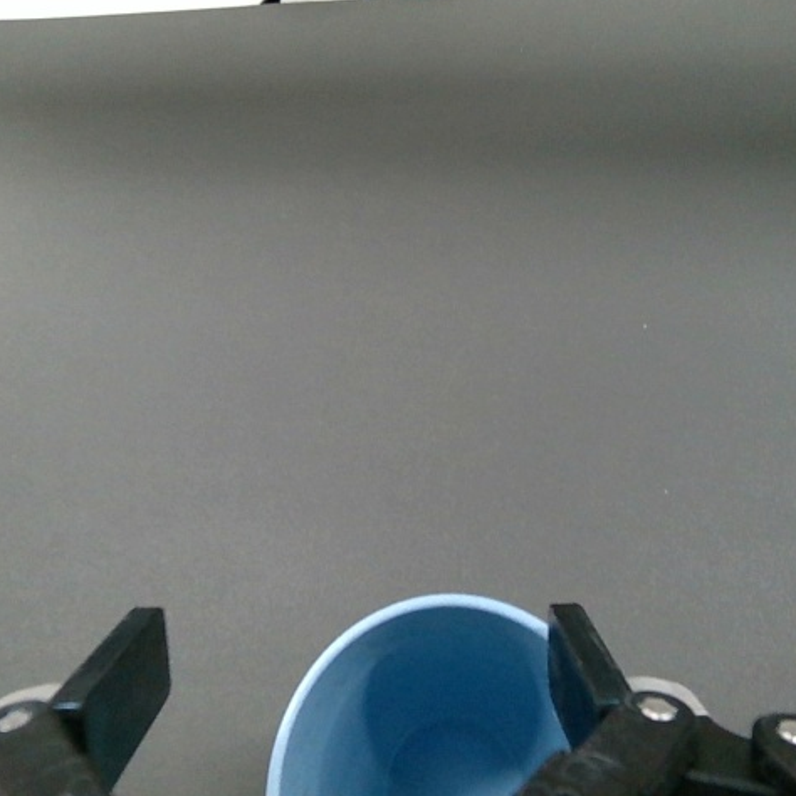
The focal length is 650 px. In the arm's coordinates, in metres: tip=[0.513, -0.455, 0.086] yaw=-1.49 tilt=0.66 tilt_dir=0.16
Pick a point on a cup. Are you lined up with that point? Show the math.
Cup: at (424, 704)
Going straight down, the gripper lands at: (372, 667)
Offset right in the image ≈ 0.012 m
Offset up in the image ≈ -0.004 m
Image right, in the arm's axes = (cos(yaw), sin(yaw)) = (cos(-1.49), sin(-1.49)) = (0.081, -0.997)
Image up, in the arm's axes = (-sin(yaw), cos(yaw)) = (0.997, 0.081)
Move = offset right × image right + offset up × image up = 0.012 × (0.081, -0.997) + (-0.004) × (0.997, 0.081) = (-0.003, -0.012) m
Target = tip + move = (0.513, -0.455) + (-0.003, -0.012) = (0.510, -0.467) m
Distance to move = √((-0.003)² + (-0.012)²) = 0.012 m
Lined up (within 0.02 m)? 0.012 < 0.02, so yes
